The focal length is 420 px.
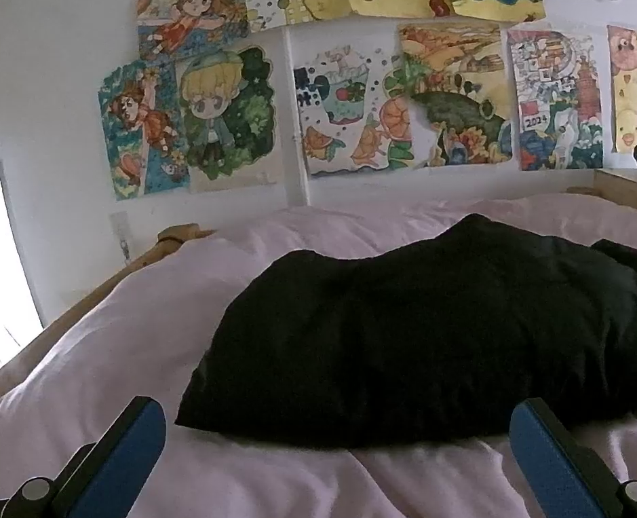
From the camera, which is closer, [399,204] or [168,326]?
[168,326]

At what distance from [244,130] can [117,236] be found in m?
0.475

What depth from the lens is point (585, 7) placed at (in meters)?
0.797

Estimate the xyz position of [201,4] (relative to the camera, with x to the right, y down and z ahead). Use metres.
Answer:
(-0.301, -0.647, 0.883)

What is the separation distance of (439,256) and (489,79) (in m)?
0.772

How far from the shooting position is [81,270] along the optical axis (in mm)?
1133

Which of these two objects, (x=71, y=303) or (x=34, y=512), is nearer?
(x=34, y=512)

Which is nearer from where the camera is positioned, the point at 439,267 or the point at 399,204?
the point at 439,267

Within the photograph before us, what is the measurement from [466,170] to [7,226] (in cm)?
142.8

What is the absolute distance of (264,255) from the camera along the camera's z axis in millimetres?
676

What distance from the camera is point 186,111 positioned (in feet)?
3.188

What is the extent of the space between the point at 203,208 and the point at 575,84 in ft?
3.402

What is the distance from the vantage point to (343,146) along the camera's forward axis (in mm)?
971

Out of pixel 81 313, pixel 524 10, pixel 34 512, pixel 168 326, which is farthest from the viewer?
pixel 524 10

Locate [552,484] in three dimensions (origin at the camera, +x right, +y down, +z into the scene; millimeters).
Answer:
(54, 52, 75)

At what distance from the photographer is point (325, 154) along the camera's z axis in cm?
97.8

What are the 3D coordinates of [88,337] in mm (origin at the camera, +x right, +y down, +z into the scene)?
(-256, 84, 405)

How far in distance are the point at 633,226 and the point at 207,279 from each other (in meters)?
0.730

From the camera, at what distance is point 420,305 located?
0.291 meters

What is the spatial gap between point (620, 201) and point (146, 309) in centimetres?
98.7

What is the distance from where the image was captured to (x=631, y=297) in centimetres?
24.6

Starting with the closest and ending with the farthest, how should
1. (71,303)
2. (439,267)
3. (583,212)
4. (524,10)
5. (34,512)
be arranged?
(34,512)
(439,267)
(583,212)
(524,10)
(71,303)

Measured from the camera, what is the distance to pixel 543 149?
0.934m
